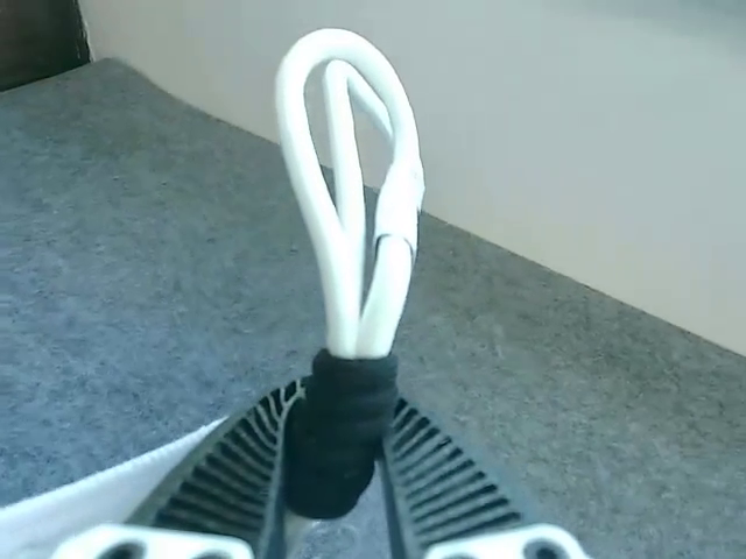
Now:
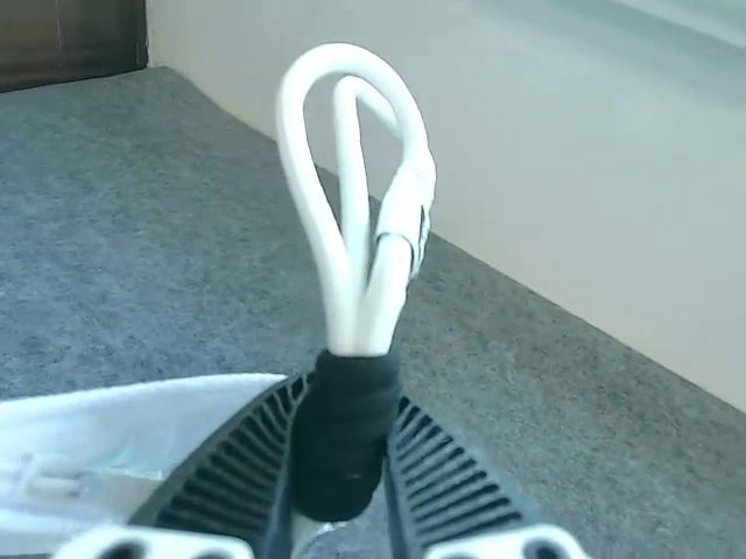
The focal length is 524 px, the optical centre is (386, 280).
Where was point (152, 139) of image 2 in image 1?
[103, 142]
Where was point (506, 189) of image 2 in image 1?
[480, 151]
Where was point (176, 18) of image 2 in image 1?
[113, 4]
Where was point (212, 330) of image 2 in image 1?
[188, 344]
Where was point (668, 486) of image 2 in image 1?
[671, 446]
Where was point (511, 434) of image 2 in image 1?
[506, 414]
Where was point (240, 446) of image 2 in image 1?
on the gripper
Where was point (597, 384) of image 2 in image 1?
[591, 348]
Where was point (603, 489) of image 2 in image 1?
[604, 459]
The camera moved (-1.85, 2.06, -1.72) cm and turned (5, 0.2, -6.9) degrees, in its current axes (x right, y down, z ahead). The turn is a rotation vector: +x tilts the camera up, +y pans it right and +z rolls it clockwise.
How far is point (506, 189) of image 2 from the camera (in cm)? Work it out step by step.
In image 1: (480, 151)
Lens distortion: small
Corrected for the turn = (480, 151) rotated by (-5, -0.2, 6.9) degrees = (488, 210)
Disparity in y = 210 - 189 = 21 px
Pixels from centre = 210 - 280 = -70 px
Depth = (focal length * move down - pixels from centre * move ahead) / disparity = (524 * 2.06 - (-70) * (-1.72)) / 21 = (1079.44 - 120.4) / 21 = 959.04 / 21 = 45.7 cm
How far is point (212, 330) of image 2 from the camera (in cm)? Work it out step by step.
In image 1: (188, 344)
Lens distortion: small
Corrected for the turn = (188, 344) rotated by (-5, -0.2, 6.9) degrees = (174, 366)
Disparity in x = 174 - 212 = -38 px
Pixels from centre = 174 - 386 = -212 px
Depth = (focal length * move right - pixels from centre * move ahead) / disparity = (524 * (-1.85) - (-212) * (-1.72)) / (-38) = (-969.4 - 364.64) / (-38) = -1334.04 / (-38) = 35.1 cm
